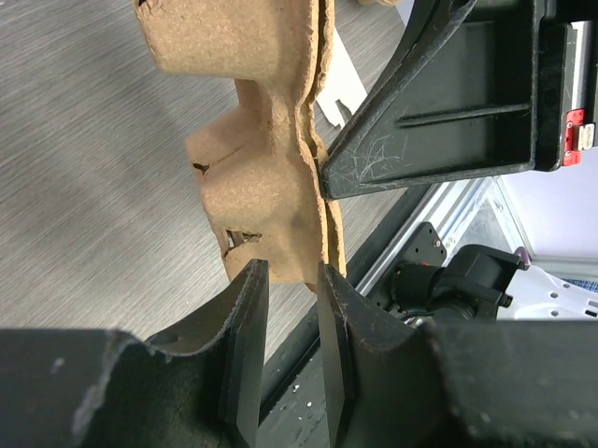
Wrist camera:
Checking: how far is the spot at pixel 571,169 from my camera right now?
Answer: 56.3 centimeters, roughly.
Based on this photo, what's the distance between the pulp cup carrier @ 257,187 and the spot at pixel 190,100?
Answer: Roughly 23.4 centimeters.
what depth is the pulp cup carrier @ 257,187 at
Answer: It's about 14.7 centimeters away.
